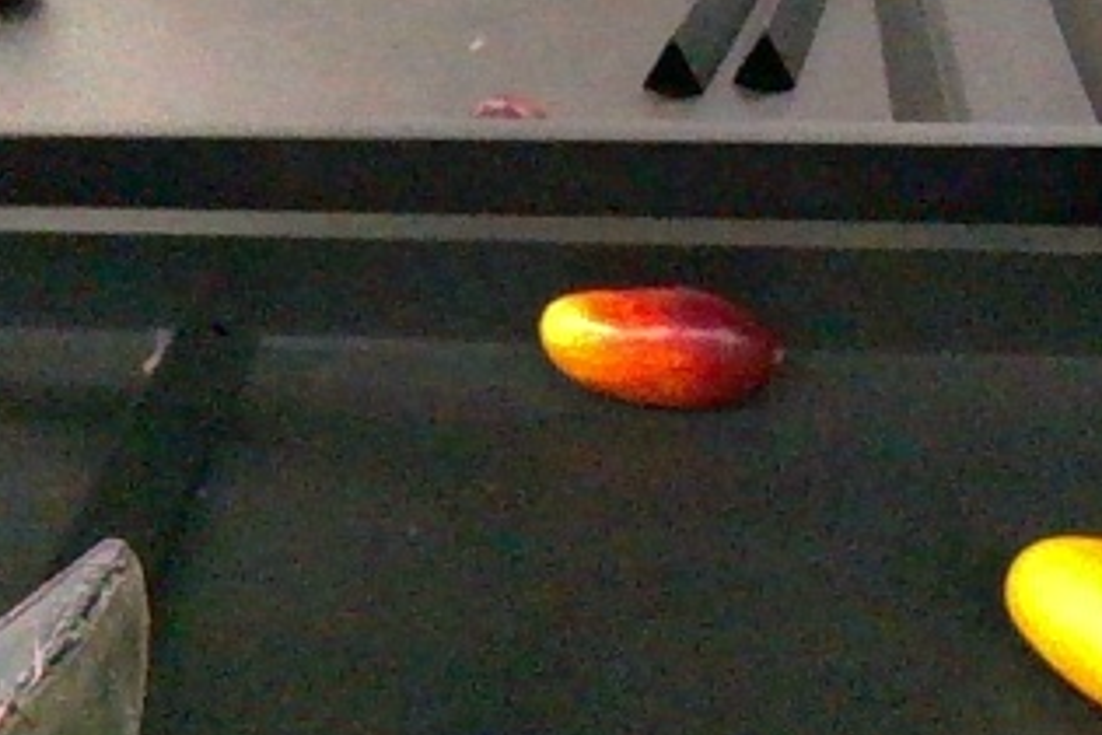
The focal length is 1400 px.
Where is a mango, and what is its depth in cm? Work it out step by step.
Position in the image: (659, 344)
Edges: (544, 348), (781, 348)
Apparent size = 781 - 544 = 237 px
True size ~ 13.2 cm
Distance = focal length * true size / apparent size = 1400 * 13.2 / 237 = 78.0 cm
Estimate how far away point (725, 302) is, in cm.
77.1
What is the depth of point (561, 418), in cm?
76.8
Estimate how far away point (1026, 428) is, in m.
0.755
